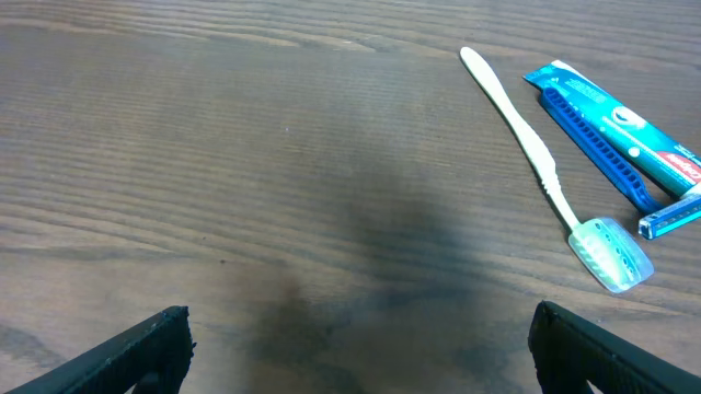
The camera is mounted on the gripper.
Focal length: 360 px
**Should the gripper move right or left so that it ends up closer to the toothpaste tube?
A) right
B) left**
A) right

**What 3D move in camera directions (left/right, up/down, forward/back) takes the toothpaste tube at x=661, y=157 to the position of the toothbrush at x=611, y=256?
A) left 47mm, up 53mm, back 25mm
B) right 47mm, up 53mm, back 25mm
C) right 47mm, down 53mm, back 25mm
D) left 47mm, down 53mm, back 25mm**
D) left 47mm, down 53mm, back 25mm

